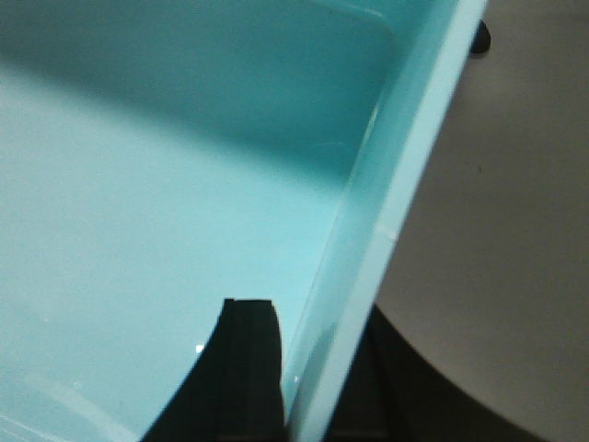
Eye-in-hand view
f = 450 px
Query: Is the separation between pixel x=203, y=425 and the camera under 10 cm?
Result: Yes.
Query: does the camera sit more than 15 cm from pixel x=164, y=310
Result: Yes.
Query: Quick one: depth of pixel x=200, y=261? Roughly is fine.
Result: Around 19 cm.
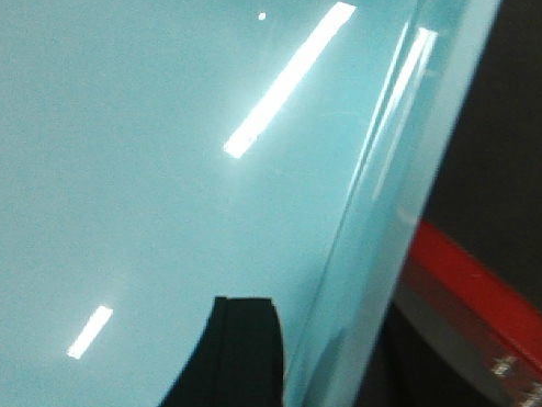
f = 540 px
Query: Is the separation between pixel x=298, y=6 and the camera under 8 cm?
Result: No.
Query: does the camera sit more than 8 cm from pixel x=74, y=355
Result: Yes.
Query: Quick one: depth of pixel x=319, y=115? Roughly is fine.
Result: Around 18 cm.
